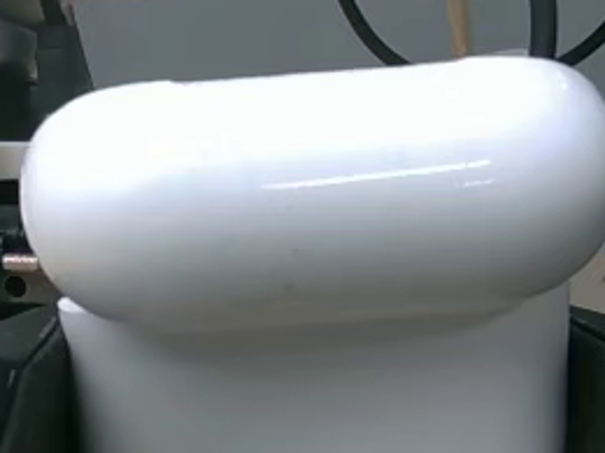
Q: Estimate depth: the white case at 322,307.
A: 7.9 centimeters.
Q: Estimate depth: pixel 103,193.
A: 7.3 centimeters.
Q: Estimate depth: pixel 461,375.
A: 8.6 centimeters.
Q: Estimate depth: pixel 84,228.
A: 7.3 centimeters.
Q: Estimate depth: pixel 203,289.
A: 7.6 centimeters.
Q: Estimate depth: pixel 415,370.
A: 8.6 centimeters.
